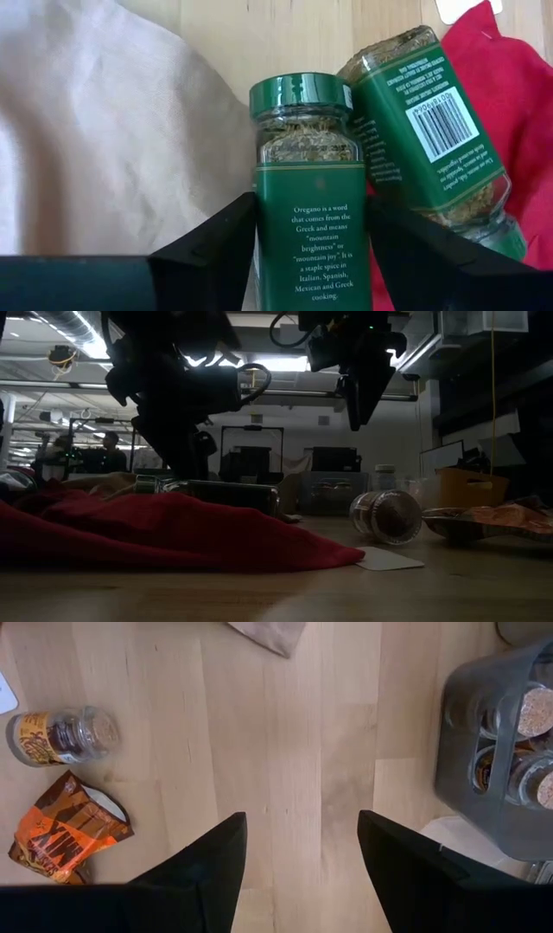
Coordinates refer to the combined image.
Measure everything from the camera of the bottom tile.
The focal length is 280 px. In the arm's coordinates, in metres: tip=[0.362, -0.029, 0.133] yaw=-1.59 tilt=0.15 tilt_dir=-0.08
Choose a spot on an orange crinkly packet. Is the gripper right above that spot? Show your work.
Orange crinkly packet: at (65, 825)
Where the gripper would land: (287, 765)
Offset right in the picture ≈ -0.175 m
Offset up in the picture ≈ -0.042 m
Picture right, in the arm's axes = (cos(yaw), sin(yaw)) = (cos(-1.59), sin(-1.59)) = (-0.019, -1.000)
Picture up, in the arm's axes = (-sin(yaw), cos(yaw)) = (1.000, -0.019)
Move = offset right × picture right + offset up × picture up = -0.175 × (-0.019, -1.000) + (-0.042) × (1.000, -0.019) = (-0.039, 0.176) m
Target = tip + move = (0.362, -0.029) + (-0.039, 0.176) = (0.323, 0.147) m
Distance to move = √((-0.039)² + 0.176²) = 0.180 m
Lined up (within 0.02 m)? 0.180 ≥ 0.02, so no
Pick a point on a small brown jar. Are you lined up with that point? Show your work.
Small brown jar: at (61, 736)
Where the gripper would land: (287, 765)
Offset right in the picture ≈ -0.158 m
Offset up in the picture ≈ 0.028 m
Picture right, in the arm's axes = (cos(yaw), sin(yaw)) = (cos(-1.59), sin(-1.59)) = (-0.019, -1.000)
Picture up, in the arm's axes = (-sin(yaw), cos(yaw)) = (1.000, -0.019)
Move = offset right × picture right + offset up × picture up = -0.158 × (-0.019, -1.000) + 0.028 × (1.000, -0.019) = (0.031, 0.157) m
Target = tip + move = (0.362, -0.029) + (0.031, 0.157) = (0.393, 0.128) m
Distance to move = √(0.031² + 0.157²) = 0.160 m
Lined up (within 0.02 m)? 0.160 ≥ 0.02, so no
